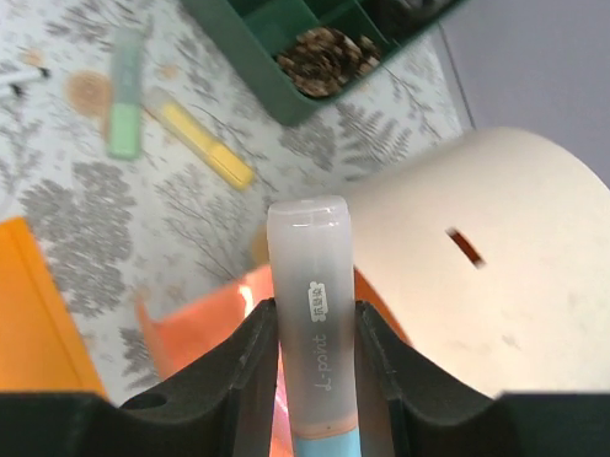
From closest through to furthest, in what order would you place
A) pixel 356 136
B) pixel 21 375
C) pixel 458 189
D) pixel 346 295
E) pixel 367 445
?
pixel 367 445
pixel 346 295
pixel 458 189
pixel 21 375
pixel 356 136

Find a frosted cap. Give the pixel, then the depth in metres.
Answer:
(309,257), 0.137 metres

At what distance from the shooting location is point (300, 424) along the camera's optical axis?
0.155m

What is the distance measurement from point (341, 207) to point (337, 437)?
0.078 m

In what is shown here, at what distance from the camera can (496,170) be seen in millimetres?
280

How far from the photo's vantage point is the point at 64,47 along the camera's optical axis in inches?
16.77

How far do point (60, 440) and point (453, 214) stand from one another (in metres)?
0.244

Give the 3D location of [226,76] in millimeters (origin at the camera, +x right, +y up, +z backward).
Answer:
(-74, 144, -469)

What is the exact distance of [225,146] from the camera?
44.6 cm

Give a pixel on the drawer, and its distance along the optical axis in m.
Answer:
(193, 331), 0.238 m

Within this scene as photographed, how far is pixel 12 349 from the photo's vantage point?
37.7 centimetres

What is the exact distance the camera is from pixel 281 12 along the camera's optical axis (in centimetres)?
49.2

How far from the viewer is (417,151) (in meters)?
0.526

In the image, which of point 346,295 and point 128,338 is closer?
point 346,295

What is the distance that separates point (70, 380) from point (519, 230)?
0.354 metres

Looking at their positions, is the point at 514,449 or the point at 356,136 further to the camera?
the point at 356,136

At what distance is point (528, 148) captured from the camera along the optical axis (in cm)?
29.3

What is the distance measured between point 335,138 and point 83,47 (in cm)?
24.2

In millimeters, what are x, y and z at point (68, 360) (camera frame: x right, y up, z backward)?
(-191, -107, -390)
